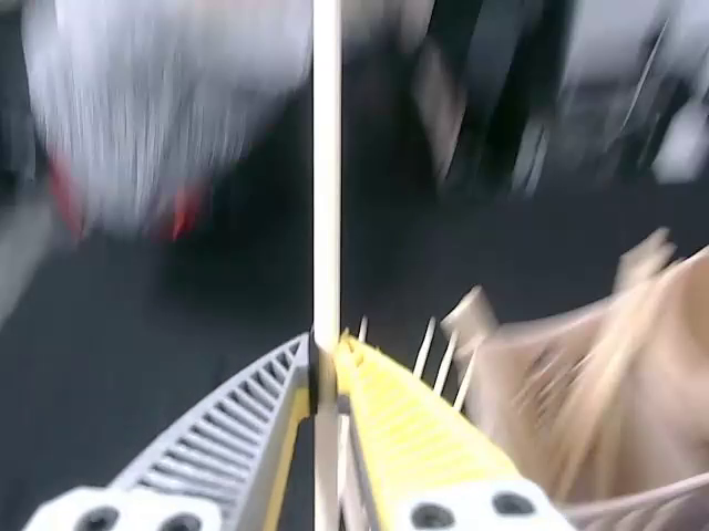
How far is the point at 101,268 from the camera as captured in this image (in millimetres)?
571

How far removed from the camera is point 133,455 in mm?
408

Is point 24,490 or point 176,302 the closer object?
point 24,490

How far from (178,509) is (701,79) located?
1.709m

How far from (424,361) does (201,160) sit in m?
0.252

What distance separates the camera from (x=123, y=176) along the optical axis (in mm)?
422

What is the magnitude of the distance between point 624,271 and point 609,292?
0.028 meters

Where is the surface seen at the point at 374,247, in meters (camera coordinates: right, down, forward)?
(0.033, -0.012, 0.511)

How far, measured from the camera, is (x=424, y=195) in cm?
54.9

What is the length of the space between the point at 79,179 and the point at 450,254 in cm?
33.6

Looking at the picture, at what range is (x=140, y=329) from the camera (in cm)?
49.8

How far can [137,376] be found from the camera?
1.510 feet

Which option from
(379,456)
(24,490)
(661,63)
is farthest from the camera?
(661,63)

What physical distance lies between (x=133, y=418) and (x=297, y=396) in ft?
1.233

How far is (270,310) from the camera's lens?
482mm

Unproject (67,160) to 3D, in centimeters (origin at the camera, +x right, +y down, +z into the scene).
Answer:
(-22.3, -8.0, 41.0)

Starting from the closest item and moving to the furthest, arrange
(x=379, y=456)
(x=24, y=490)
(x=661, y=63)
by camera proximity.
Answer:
(x=379, y=456) → (x=24, y=490) → (x=661, y=63)

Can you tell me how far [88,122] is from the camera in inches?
15.26

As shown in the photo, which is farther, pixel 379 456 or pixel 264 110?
pixel 264 110

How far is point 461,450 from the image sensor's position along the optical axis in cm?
8.8

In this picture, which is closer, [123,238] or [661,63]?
[123,238]

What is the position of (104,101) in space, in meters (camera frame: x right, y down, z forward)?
(-0.177, -0.118, 0.378)

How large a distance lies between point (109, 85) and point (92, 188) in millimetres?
97
